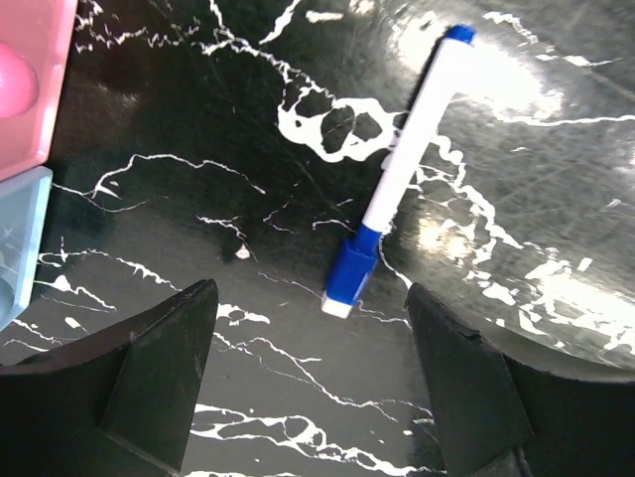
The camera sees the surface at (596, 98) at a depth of 0.133 m.
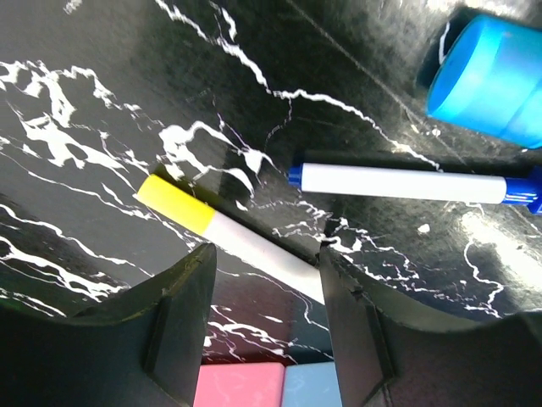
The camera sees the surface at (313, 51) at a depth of 0.097 m.
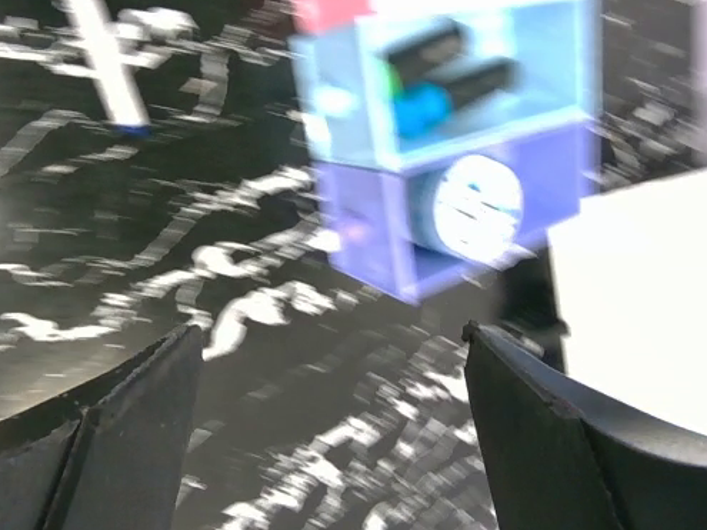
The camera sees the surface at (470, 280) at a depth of 0.451 m.
